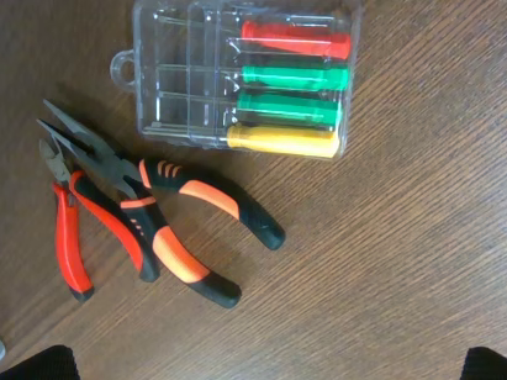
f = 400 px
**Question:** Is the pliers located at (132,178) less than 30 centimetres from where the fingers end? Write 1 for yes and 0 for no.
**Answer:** 1

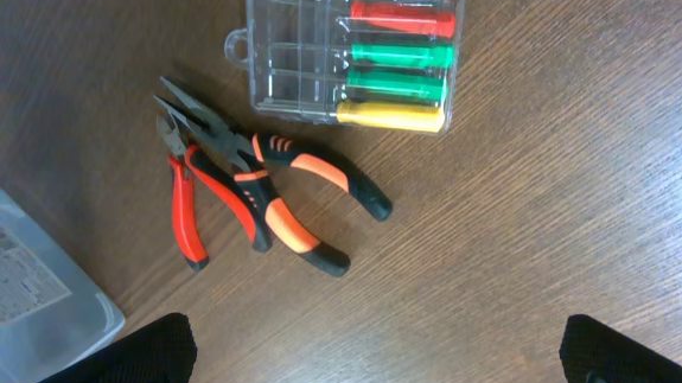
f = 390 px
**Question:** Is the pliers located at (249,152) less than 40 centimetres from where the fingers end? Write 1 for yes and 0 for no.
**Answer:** 1

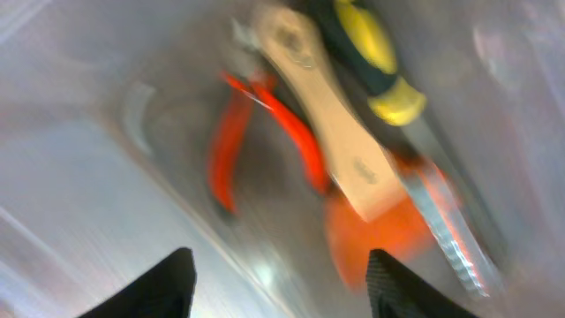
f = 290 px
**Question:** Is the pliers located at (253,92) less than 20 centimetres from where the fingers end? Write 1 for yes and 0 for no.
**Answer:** 1

